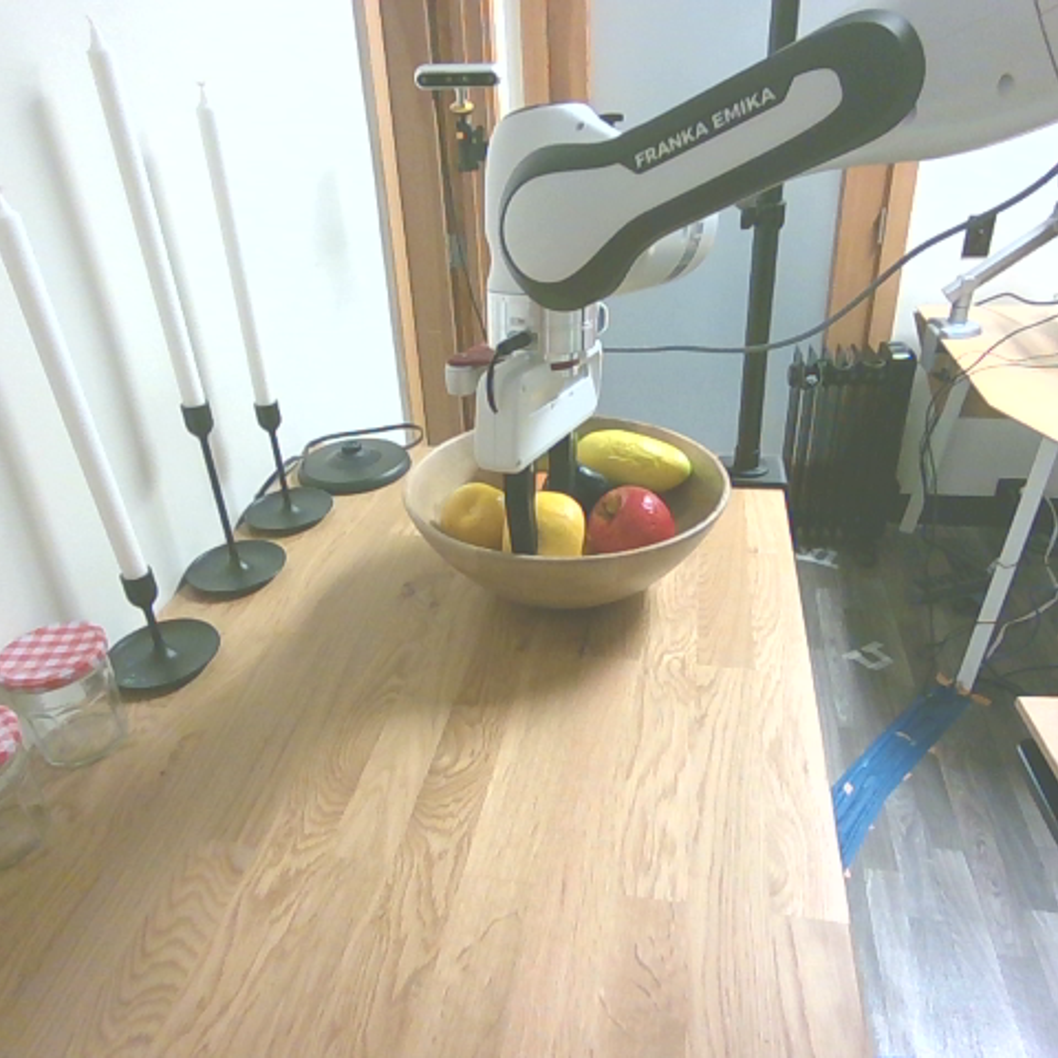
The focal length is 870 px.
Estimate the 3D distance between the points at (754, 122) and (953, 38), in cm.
9.6
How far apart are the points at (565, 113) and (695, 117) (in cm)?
16.5
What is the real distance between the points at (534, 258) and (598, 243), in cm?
4.2
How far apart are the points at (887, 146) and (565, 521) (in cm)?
42.2
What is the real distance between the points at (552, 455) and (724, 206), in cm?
32.9
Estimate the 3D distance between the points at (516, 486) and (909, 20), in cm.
39.2
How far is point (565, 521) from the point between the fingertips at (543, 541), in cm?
4.1
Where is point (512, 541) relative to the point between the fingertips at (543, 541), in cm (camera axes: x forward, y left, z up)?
-4.6, 2.8, 0.1
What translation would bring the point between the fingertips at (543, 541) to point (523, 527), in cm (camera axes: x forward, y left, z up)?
-5.8, 2.0, 1.2
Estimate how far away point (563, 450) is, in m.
0.778
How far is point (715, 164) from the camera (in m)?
0.474
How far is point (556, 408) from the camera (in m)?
0.708
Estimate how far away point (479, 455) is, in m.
0.653
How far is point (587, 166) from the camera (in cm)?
50.6
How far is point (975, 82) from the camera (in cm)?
43.0
